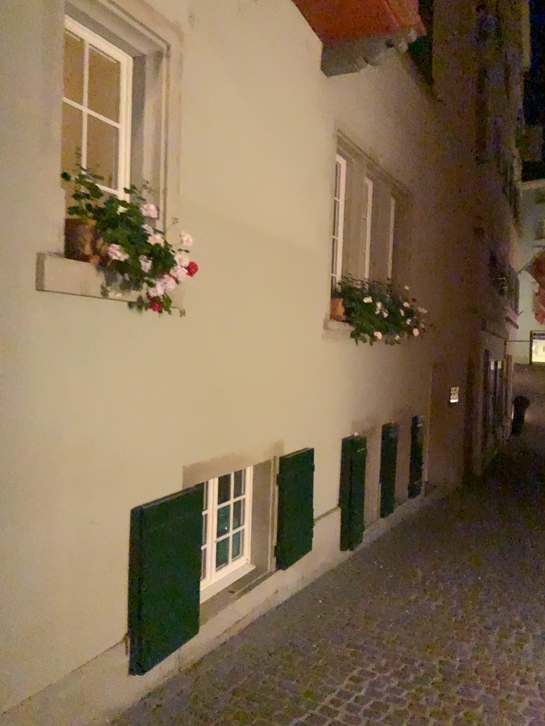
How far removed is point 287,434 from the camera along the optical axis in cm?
464

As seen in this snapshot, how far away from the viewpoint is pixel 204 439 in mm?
3668

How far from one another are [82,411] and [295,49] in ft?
10.5

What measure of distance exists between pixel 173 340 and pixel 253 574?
2071 mm

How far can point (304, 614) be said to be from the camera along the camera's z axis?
4.24m

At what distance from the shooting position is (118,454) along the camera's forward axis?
2943mm

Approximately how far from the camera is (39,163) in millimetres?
2403

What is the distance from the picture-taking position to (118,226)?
2.55 m

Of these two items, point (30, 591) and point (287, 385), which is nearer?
point (30, 591)

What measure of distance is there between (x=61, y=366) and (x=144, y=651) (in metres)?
1.53

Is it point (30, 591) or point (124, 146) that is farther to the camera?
point (124, 146)

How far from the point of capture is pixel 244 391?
4.07 meters

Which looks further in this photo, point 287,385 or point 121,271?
point 287,385

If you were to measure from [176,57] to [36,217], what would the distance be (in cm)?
130

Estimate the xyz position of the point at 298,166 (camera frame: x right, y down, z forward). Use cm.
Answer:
(20, -149, 460)

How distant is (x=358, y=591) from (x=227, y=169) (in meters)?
3.25

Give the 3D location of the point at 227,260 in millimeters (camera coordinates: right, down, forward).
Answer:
(-281, -640, 3781)

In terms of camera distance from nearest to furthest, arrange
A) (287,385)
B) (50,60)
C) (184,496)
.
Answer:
(50,60)
(184,496)
(287,385)

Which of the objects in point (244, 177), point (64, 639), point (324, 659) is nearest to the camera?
point (64, 639)

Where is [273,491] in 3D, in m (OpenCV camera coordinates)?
(0.00, 0.96, 4.56)

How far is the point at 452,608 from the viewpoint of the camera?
446 cm

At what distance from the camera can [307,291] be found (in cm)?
482

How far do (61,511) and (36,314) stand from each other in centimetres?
85
